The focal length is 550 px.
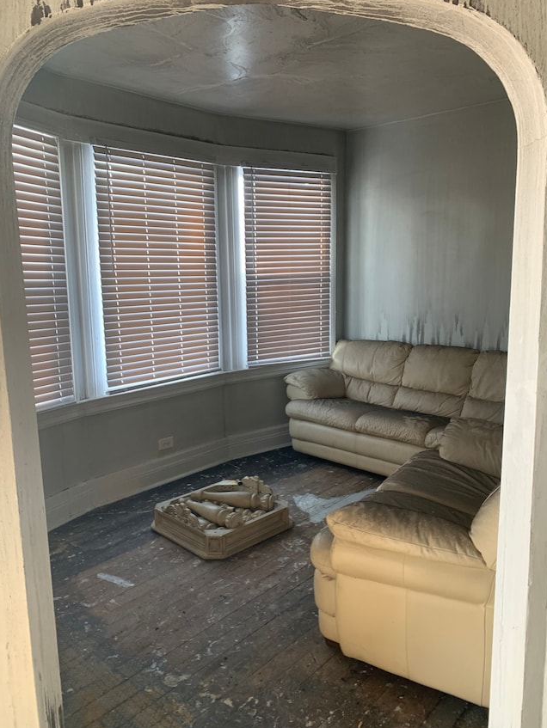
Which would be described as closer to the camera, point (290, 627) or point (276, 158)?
point (290, 627)

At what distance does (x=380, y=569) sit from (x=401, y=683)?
52 centimetres

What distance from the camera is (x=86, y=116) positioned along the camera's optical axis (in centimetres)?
353

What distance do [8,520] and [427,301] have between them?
162 inches

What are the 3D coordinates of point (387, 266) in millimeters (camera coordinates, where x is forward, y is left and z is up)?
(5027, -1038, 893)

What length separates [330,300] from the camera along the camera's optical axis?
5297 millimetres

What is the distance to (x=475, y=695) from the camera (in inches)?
73.5

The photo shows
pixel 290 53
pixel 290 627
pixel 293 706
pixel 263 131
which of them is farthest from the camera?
pixel 263 131

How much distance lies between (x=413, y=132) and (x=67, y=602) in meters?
4.30

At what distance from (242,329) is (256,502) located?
178 centimetres

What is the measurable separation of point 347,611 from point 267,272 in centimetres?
323

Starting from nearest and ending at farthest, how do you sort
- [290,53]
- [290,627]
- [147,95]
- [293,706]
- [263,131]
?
[293,706], [290,627], [290,53], [147,95], [263,131]

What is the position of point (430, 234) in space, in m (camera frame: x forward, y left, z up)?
(4.69, -1.33, 1.10)

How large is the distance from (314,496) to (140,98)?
3018 mm

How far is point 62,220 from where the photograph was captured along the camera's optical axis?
3463 millimetres

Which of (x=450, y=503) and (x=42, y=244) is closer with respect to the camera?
(x=450, y=503)

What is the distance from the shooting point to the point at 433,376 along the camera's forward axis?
4387 millimetres

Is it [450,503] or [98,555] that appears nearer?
[450,503]

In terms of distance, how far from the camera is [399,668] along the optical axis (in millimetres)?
2010

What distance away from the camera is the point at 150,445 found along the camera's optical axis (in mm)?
4117

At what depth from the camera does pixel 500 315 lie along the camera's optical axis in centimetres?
434

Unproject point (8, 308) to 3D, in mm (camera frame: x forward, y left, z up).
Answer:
(1236, 594, 123)

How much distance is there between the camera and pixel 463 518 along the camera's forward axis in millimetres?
2479
